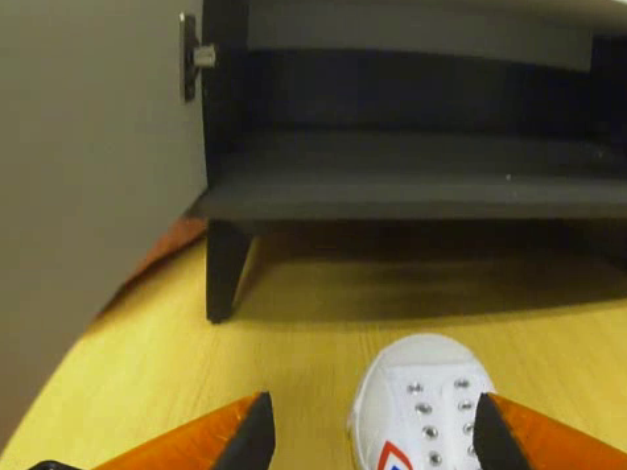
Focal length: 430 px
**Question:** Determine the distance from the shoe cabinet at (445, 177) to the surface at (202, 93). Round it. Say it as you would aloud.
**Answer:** nineteen centimetres

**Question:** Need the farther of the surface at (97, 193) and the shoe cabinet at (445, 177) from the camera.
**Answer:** the shoe cabinet at (445, 177)

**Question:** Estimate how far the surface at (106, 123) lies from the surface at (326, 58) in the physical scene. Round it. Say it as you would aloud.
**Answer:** thirty-seven centimetres

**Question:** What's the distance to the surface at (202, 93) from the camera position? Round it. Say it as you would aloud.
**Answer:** twenty-eight centimetres

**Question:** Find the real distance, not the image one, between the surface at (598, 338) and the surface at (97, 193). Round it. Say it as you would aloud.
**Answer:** thirty-seven centimetres

